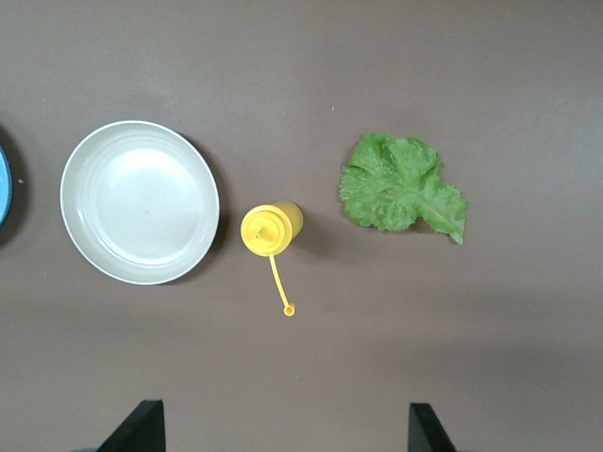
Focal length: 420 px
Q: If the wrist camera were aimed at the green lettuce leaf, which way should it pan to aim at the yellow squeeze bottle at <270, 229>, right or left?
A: left
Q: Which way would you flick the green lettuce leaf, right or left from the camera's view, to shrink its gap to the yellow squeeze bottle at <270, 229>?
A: left
